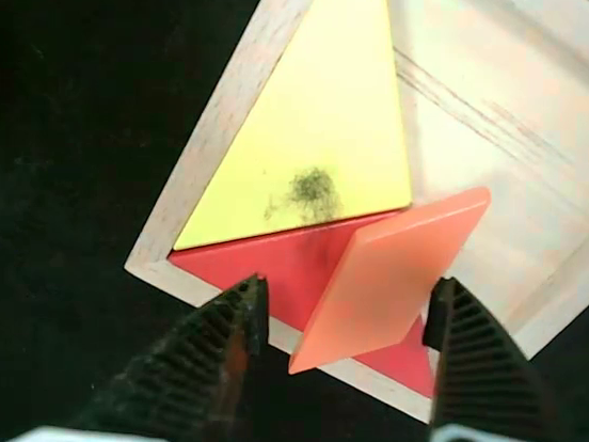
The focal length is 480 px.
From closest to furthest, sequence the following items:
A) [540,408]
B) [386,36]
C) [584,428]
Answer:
1. [540,408]
2. [386,36]
3. [584,428]

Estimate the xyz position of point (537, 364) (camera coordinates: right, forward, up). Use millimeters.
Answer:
(82, 163, -48)

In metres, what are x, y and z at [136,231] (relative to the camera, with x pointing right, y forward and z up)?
(-0.048, 0.149, -0.003)

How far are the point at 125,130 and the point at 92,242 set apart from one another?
0.038 metres

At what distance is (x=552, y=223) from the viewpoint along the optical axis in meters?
0.141

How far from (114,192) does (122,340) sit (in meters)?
0.054

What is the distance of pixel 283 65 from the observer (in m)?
0.123

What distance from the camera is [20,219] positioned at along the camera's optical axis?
149 millimetres

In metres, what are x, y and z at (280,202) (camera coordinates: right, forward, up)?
(-0.004, 0.138, 0.005)

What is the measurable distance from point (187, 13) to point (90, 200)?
0.061 m

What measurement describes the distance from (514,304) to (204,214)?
0.100 meters

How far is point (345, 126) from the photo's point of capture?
12.9cm

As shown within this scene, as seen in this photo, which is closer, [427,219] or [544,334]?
[427,219]

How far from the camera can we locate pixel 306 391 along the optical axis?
17.1 centimetres

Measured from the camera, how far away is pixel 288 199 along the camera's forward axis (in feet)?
0.451

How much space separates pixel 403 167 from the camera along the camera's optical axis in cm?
13.2

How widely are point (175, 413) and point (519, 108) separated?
11.1 cm

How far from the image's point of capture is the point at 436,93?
12.8cm

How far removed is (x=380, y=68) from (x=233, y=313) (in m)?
0.071

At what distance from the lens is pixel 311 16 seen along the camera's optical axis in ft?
0.386

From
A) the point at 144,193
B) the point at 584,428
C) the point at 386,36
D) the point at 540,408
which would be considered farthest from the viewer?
the point at 584,428

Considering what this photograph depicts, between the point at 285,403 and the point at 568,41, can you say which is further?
the point at 285,403
